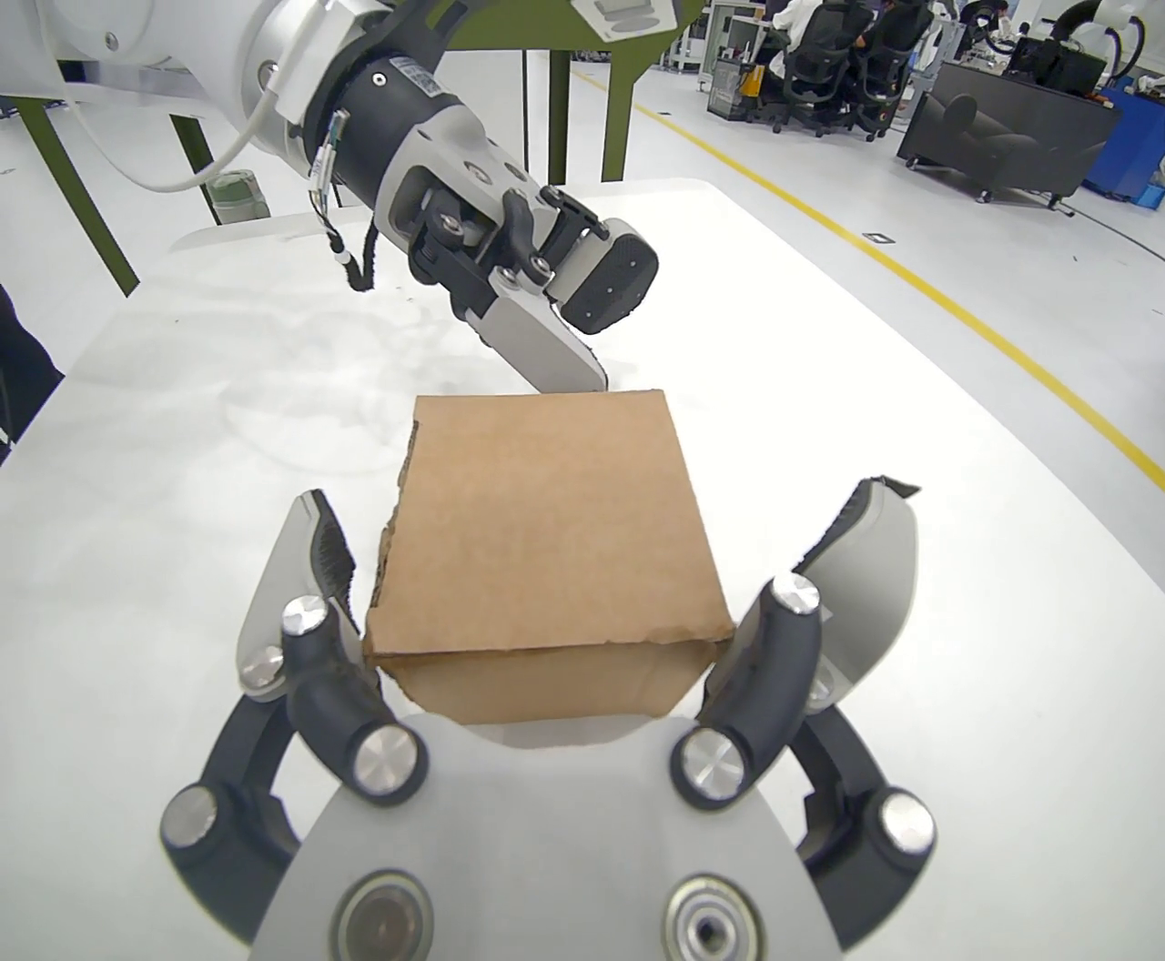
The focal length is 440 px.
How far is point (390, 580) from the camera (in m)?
0.094
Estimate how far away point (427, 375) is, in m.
0.276
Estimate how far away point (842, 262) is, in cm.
178.3
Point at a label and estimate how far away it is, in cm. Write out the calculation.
Pixel: (406, 65)
Opposite edges: (395, 56), (440, 94)
Size in the image = √((440 − 395)² + (94 − 56)²) = 59 px
Actual size ≈ 2.2 cm
Depth = focal length × actual size / size in the image = 440 × 2.2 / 59 = 16.4 cm
